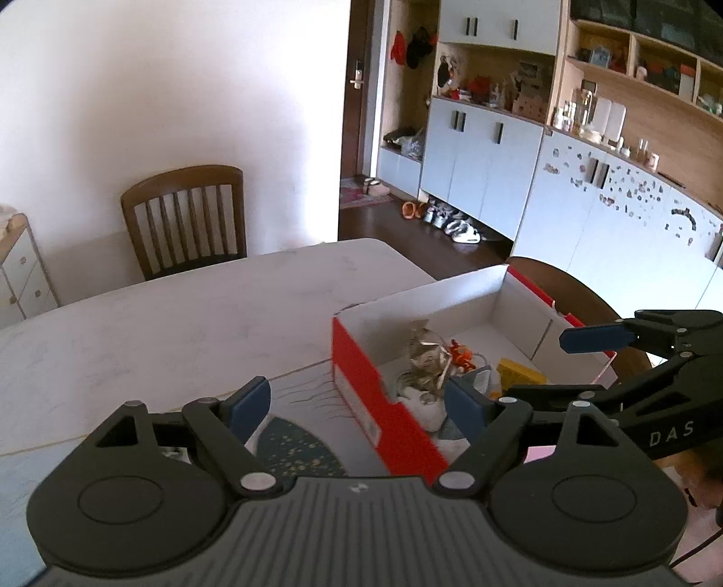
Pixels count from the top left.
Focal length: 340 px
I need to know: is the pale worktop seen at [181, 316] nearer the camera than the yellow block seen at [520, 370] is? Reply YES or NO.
NO
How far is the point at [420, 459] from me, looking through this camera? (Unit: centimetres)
25.9 centimetres
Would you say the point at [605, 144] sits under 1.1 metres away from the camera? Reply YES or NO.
NO
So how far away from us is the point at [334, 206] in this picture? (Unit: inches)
58.3 inches
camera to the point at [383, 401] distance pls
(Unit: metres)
0.296 metres
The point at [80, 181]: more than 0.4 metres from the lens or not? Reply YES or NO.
YES
